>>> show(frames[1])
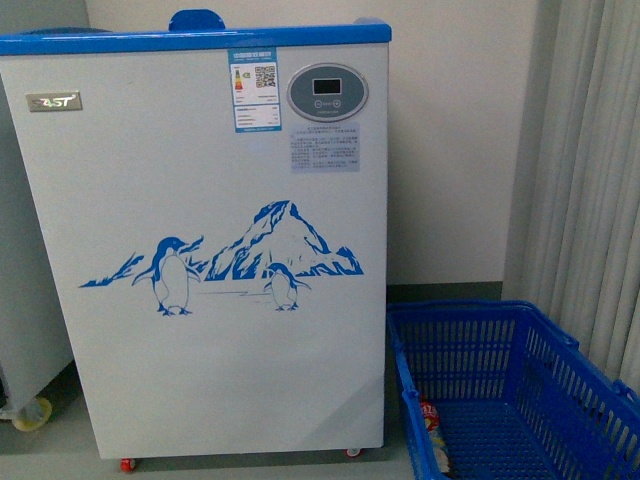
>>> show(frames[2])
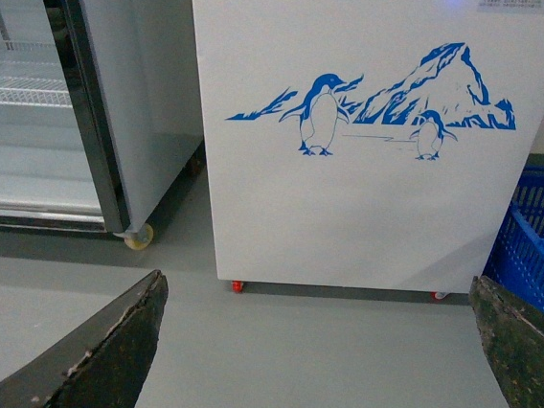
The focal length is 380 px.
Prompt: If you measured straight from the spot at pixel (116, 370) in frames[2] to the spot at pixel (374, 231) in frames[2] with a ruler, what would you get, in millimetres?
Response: 613 millimetres

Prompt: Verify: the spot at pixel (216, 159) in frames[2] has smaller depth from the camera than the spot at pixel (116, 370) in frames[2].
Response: no

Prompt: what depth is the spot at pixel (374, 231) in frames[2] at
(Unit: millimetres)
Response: 653 millimetres

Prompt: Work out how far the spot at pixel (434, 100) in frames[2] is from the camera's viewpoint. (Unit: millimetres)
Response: 534 millimetres

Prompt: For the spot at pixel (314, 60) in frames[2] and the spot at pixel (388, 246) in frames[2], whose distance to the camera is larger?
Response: the spot at pixel (388, 246) in frames[2]

